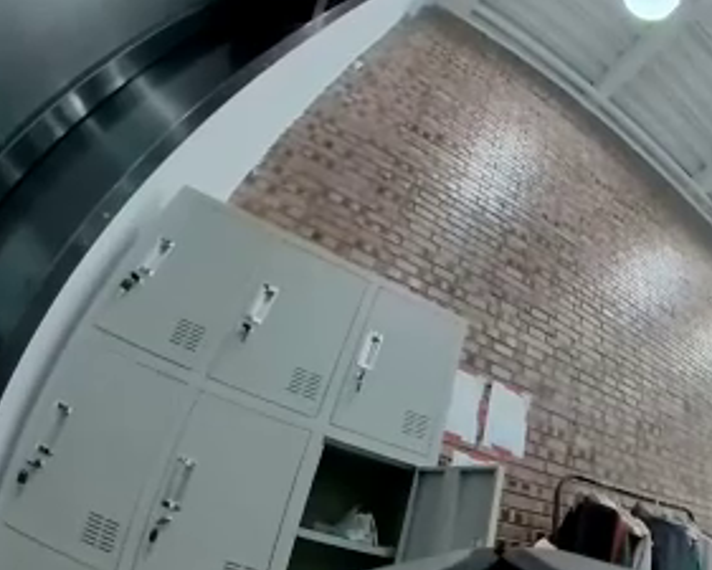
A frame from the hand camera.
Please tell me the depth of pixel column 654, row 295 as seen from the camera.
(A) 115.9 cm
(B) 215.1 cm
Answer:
B
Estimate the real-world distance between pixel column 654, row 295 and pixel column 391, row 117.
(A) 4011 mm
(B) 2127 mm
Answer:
B
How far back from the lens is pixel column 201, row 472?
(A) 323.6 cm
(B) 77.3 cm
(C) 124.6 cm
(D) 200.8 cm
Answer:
B
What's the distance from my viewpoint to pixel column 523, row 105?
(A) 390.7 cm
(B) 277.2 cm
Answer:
B
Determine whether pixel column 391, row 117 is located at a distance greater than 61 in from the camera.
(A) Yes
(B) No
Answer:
A
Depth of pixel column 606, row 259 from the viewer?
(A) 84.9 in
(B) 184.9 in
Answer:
A
